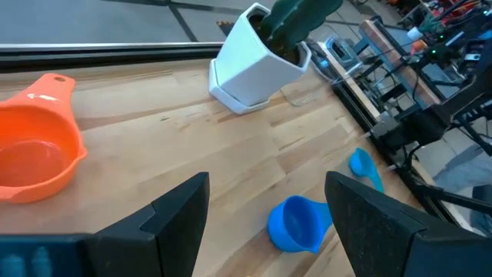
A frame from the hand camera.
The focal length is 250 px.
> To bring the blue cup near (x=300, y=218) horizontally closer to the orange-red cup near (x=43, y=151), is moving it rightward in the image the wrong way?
yes
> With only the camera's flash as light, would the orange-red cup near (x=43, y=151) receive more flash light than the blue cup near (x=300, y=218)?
yes
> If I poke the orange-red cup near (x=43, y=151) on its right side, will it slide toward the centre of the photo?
no
